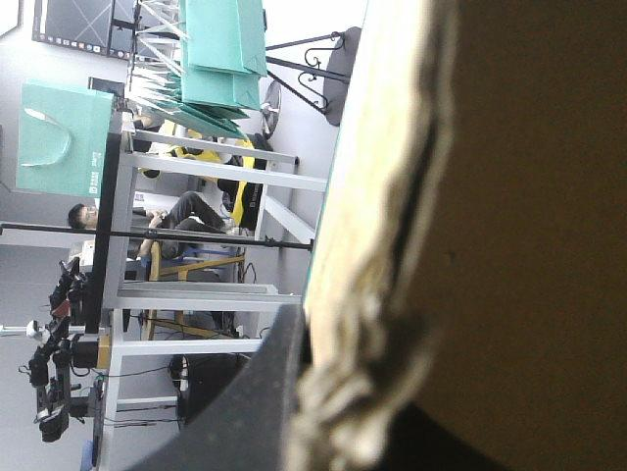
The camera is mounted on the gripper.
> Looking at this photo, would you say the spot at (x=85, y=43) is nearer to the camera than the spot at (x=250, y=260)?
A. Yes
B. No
B.
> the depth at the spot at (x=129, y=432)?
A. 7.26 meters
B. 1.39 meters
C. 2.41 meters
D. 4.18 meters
C.
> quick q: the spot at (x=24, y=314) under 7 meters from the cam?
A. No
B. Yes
B.
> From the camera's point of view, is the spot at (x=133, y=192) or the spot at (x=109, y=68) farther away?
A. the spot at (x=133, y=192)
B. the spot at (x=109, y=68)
B.
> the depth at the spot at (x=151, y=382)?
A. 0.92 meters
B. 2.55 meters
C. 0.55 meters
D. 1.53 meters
B.
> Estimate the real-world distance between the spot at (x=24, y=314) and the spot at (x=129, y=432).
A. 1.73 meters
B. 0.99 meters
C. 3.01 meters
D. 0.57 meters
A.
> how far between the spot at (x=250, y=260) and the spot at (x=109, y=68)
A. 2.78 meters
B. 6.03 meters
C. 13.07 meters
A.
